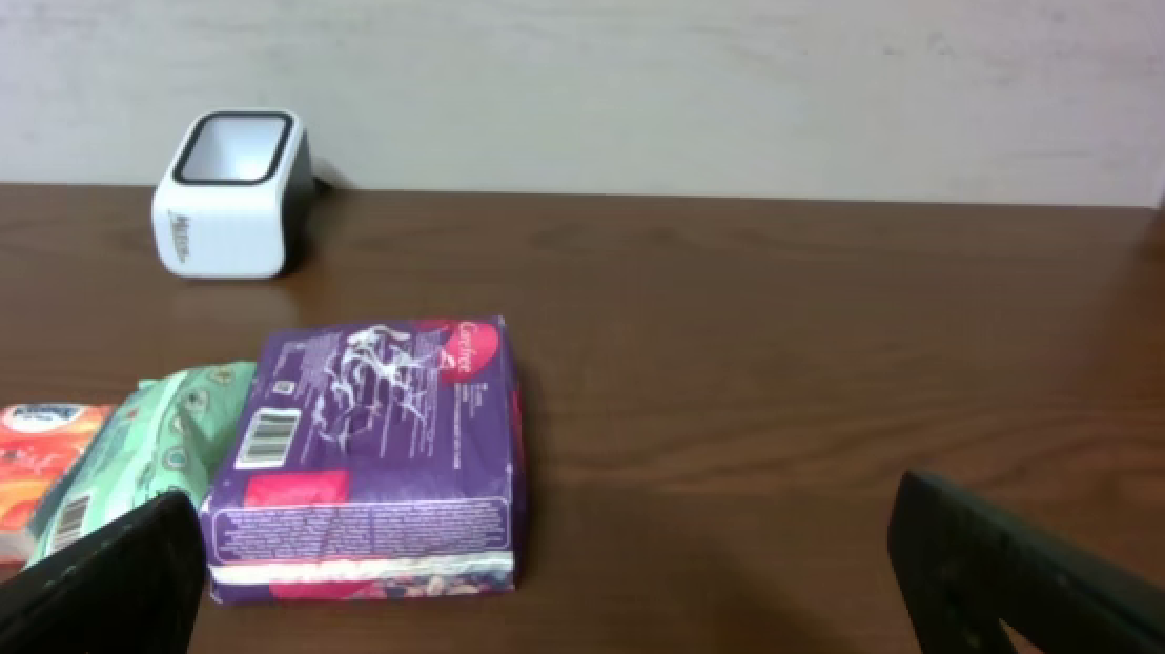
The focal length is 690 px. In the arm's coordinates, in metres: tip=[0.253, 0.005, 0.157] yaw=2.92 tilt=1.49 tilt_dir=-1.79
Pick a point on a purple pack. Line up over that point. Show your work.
Purple pack: pixel (362, 507)
Where the gripper would land: below the picture
Offset right in the picture ≈ -0.060 m
Offset up in the picture ≈ 0.108 m
Picture right, in the arm's axes = (cos(yaw), sin(yaw)) = (cos(2.92), sin(2.92)) = (-0.976, 0.220)
Picture up, in the arm's axes = (-sin(yaw), cos(yaw)) = (-0.220, -0.976)
Move = offset right × picture right + offset up × picture up = -0.060 × (-0.976, 0.220) + 0.108 × (-0.220, -0.976) = (0.035, -0.119) m
New position = tip + move = (0.253, 0.005) + (0.035, -0.119) = (0.288, -0.114) m
Distance to move = √(0.035² + (-0.119)²) = 0.124 m
Lined up before the move (within 0.02 m)? 0.124 ≥ 0.02, so no
